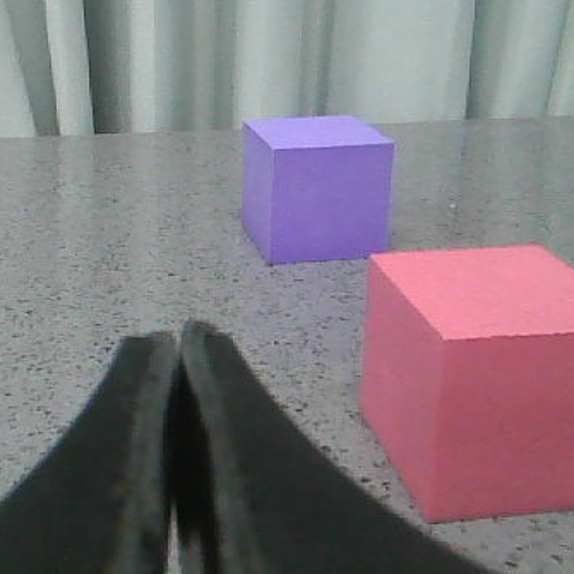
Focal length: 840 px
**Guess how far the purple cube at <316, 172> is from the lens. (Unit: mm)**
401mm

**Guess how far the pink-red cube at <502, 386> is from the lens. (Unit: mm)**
229mm

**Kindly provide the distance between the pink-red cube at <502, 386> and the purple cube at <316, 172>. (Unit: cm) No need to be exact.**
18cm

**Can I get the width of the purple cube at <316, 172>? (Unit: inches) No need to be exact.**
3in

